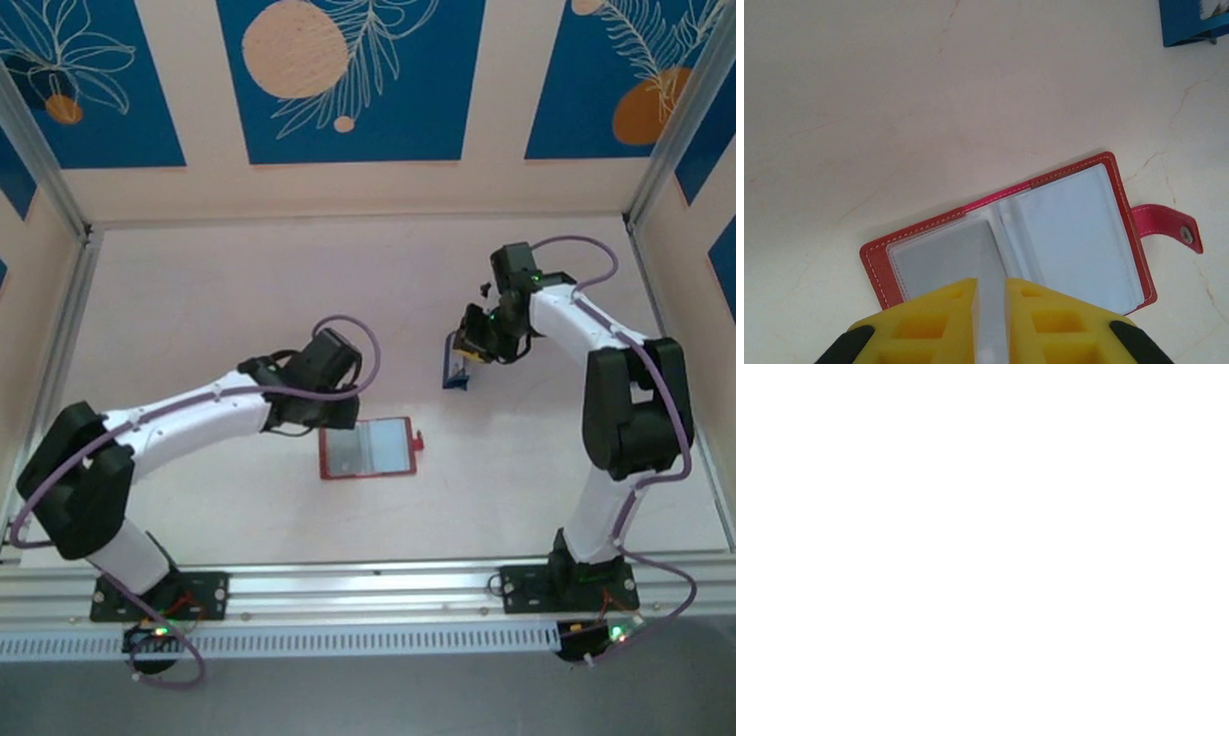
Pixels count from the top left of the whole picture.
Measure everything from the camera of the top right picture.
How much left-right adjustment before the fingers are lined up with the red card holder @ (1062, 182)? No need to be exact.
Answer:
Right by 4 cm.
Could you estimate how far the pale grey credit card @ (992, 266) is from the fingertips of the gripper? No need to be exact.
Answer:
Around 8 cm.
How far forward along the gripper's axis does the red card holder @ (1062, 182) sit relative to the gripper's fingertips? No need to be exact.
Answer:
Around 9 cm.
